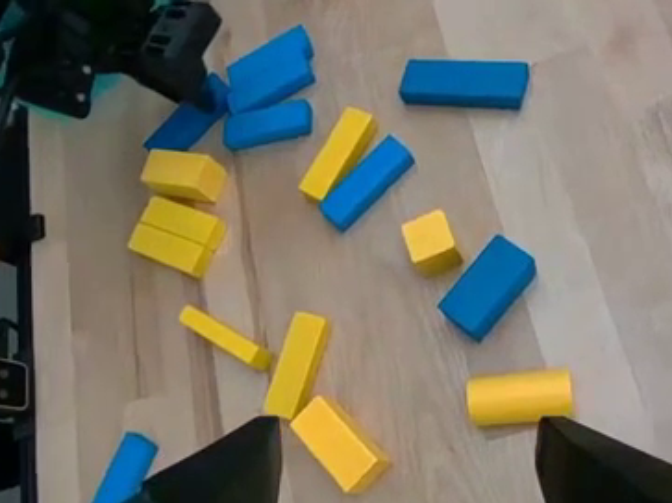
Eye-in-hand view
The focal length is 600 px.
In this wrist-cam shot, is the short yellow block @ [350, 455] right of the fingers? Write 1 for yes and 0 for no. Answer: 0
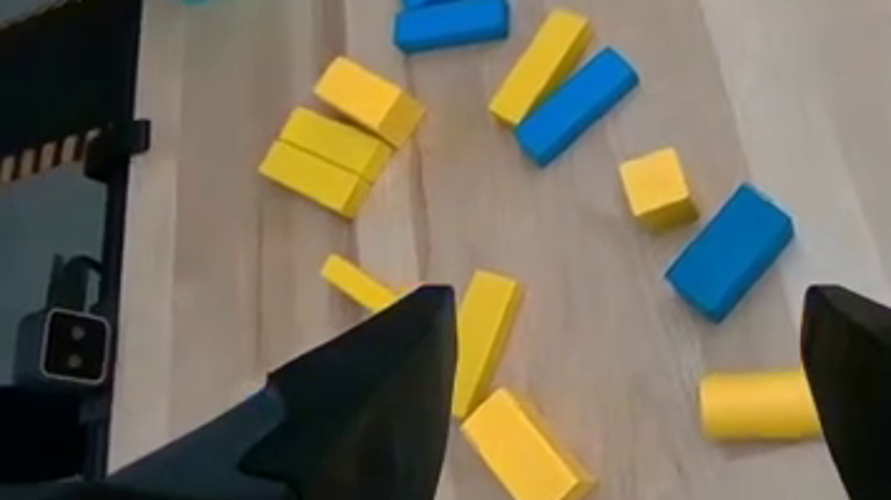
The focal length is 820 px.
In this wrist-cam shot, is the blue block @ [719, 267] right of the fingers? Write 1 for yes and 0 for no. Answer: 1
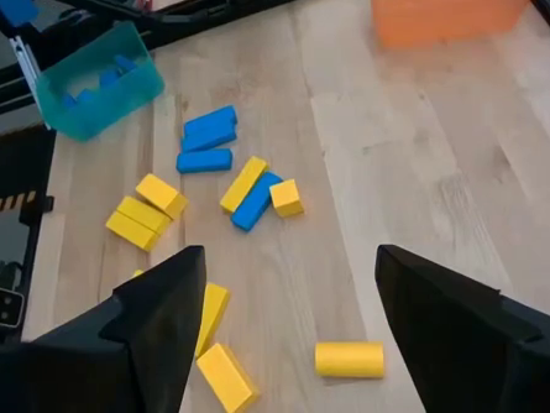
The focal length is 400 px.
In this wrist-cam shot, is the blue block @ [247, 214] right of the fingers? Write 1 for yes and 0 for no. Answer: 0
